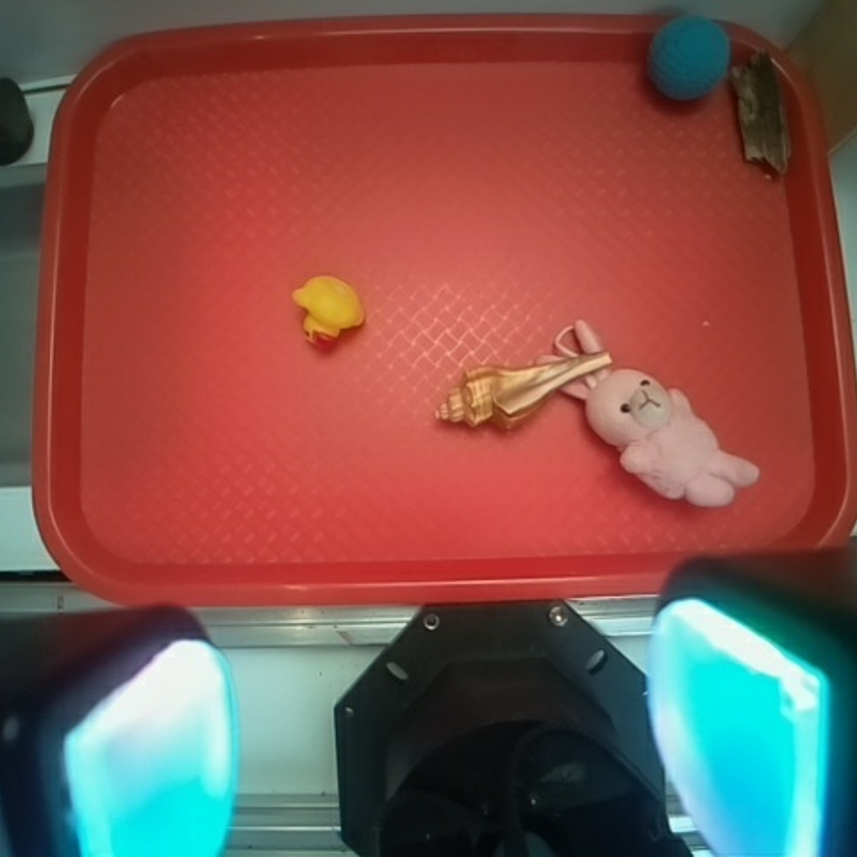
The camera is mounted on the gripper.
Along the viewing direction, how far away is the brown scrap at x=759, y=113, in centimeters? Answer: That's 28.8 cm.
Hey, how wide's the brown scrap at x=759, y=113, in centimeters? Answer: 2.4 cm or so.
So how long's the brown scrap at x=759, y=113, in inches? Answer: Around 2.2 in long.
